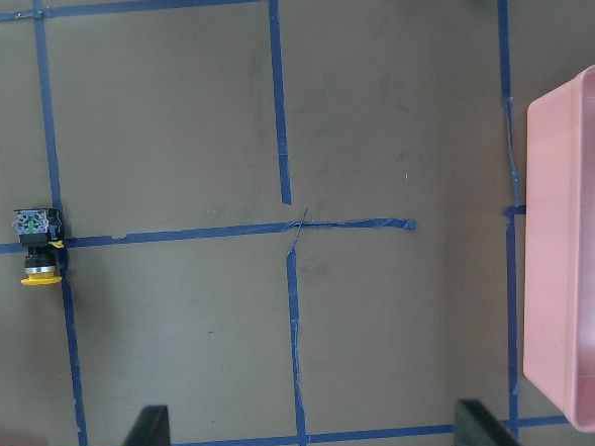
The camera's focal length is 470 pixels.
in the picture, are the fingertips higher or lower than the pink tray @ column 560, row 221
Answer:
The fingertips are lower in the picture.
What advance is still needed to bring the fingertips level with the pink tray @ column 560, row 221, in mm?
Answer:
283 mm in the pointing direction.
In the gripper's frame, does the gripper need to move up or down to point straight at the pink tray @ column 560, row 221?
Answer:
Shift up.
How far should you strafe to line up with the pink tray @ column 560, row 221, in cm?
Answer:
About 25.1 cm right.
